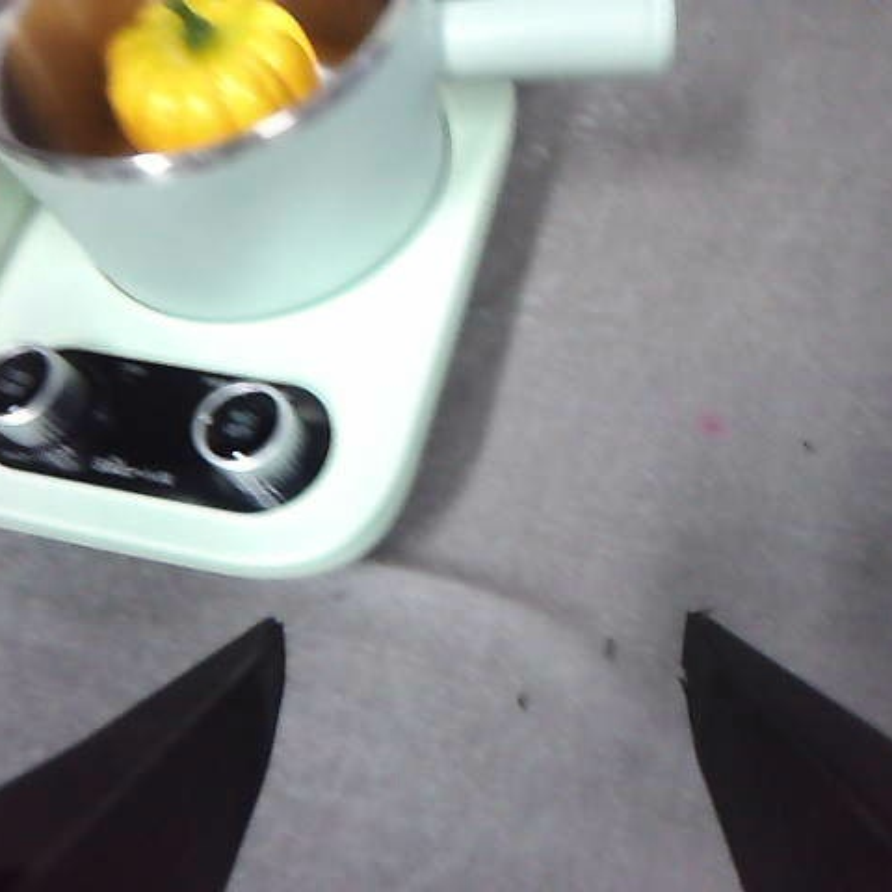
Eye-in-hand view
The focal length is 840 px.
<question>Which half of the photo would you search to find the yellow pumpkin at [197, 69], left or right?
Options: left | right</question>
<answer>left</answer>
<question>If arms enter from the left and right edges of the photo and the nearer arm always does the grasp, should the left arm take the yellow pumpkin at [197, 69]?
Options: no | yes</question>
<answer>yes</answer>
